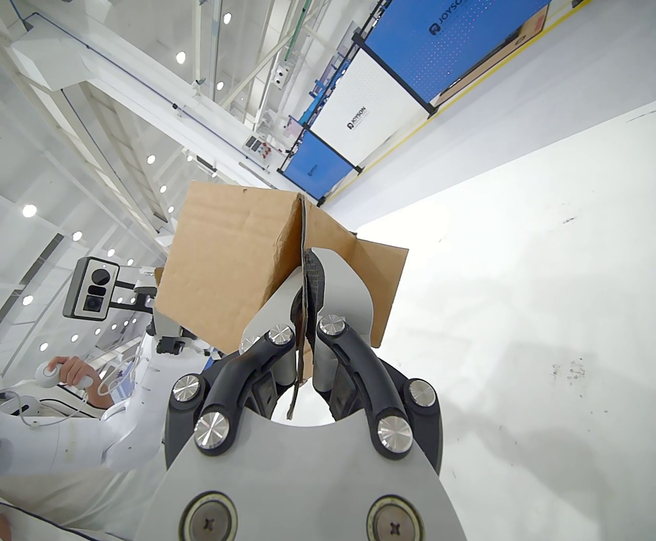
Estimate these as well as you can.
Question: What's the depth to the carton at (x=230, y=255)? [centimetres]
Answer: That's 12.7 cm.

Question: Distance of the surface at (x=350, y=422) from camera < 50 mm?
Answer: no

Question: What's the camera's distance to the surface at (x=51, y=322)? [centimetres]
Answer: Estimated at 452.6 cm.

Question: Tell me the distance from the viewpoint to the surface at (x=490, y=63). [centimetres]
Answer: Around 198.4 cm.

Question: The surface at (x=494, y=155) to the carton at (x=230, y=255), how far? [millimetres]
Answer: About 1853 mm apart.

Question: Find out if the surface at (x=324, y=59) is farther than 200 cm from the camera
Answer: yes

